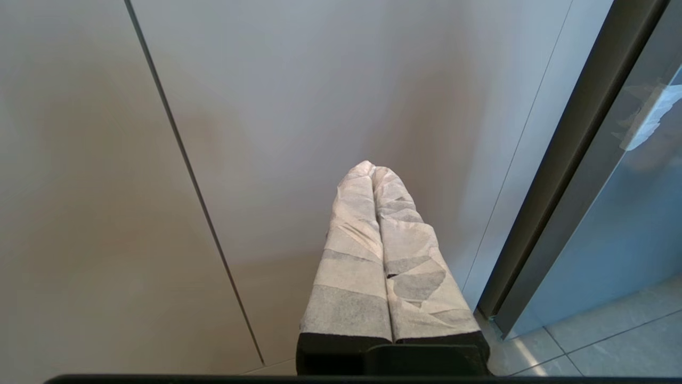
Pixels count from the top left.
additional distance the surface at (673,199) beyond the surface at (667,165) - 9.3 cm
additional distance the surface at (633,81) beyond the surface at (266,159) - 5.9 cm
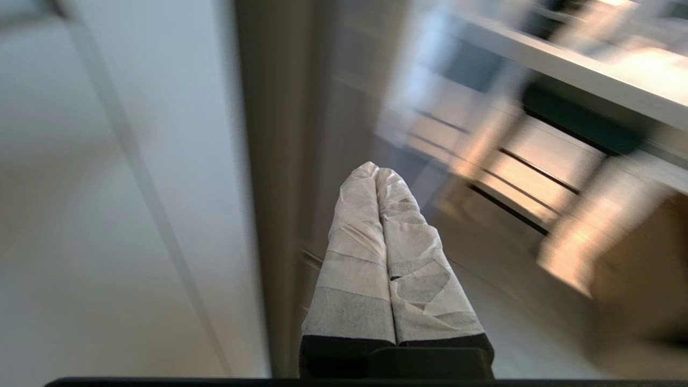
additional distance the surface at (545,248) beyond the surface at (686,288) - 46.2 cm
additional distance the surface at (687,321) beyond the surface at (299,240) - 56.2 cm
